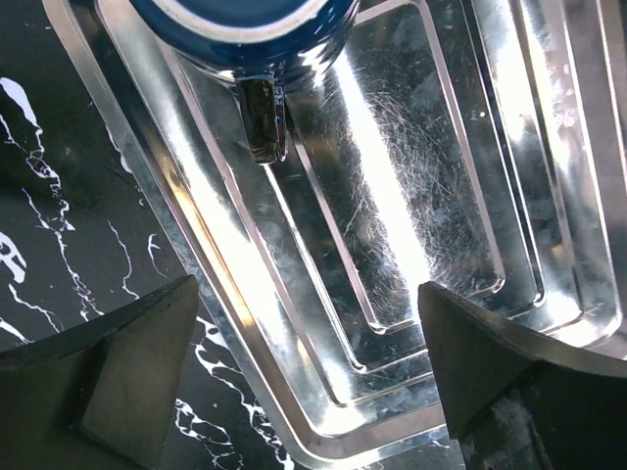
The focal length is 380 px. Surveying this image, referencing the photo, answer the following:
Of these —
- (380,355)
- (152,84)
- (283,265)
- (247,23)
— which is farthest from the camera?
(380,355)

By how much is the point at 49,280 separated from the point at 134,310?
0.549 ft

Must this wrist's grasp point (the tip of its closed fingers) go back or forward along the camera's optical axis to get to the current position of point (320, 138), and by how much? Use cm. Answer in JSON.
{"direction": "forward", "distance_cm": 6.0}

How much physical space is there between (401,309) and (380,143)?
0.340ft

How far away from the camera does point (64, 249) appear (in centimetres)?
22.2

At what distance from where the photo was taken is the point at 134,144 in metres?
0.20

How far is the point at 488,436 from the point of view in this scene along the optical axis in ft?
0.30

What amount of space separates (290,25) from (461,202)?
0.487ft

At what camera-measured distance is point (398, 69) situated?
0.659ft

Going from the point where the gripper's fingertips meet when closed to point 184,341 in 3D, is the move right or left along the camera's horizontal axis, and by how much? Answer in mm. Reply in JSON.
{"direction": "left", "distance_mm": 43}

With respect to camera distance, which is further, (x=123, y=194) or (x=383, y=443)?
(x=383, y=443)

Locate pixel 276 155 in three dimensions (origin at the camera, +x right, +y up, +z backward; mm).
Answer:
(-17, 38, -172)

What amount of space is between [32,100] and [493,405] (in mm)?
247

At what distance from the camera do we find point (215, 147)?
20.8 cm

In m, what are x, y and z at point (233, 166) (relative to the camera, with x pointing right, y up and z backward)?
(-0.045, 0.040, -0.212)

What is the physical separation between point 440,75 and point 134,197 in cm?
18.1

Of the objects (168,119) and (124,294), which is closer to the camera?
(168,119)

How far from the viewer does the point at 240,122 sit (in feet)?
0.67

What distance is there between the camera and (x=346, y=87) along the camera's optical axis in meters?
0.20

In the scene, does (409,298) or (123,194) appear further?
(409,298)

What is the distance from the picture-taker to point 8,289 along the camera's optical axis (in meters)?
0.23

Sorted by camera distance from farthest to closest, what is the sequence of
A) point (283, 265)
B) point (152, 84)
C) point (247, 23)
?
point (283, 265) > point (152, 84) > point (247, 23)

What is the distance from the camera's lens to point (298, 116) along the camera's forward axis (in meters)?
0.21

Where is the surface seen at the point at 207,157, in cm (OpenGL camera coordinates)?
(-5.9, 4.5, -21.0)

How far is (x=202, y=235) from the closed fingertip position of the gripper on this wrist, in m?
0.10

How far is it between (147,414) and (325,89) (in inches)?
6.67

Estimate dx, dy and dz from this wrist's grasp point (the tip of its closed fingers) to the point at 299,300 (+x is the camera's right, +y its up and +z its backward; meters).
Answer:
(-0.008, -0.019, -0.087)
